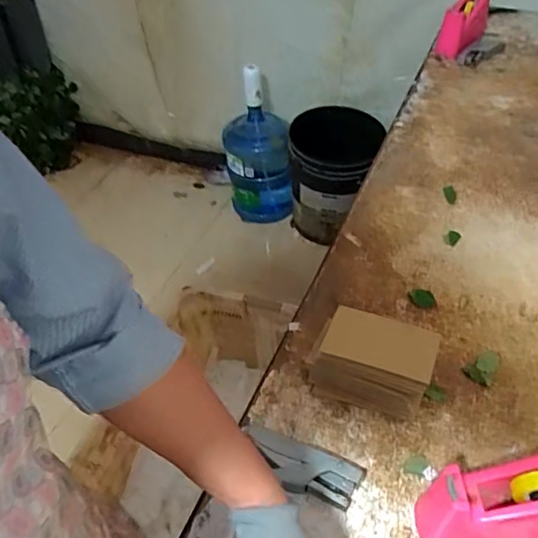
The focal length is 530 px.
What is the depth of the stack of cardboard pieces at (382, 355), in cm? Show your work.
Endpoints: (314, 345), (430, 382)
True span ~ 15.7 cm
Apparent span = sqrt((430 - 314)**2 + (382 - 345)**2) = 122 px
Depth = focal length * true span / apparent span = 530 * 15.7 / 122 = 68.2 cm
